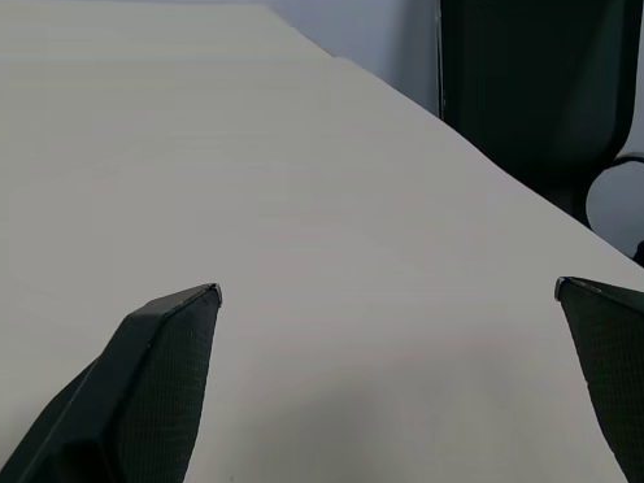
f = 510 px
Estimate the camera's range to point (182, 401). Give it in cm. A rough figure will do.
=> 8 centimeters
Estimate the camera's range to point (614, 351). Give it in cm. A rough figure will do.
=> 8 centimeters
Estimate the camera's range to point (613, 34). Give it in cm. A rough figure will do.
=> 85 centimeters
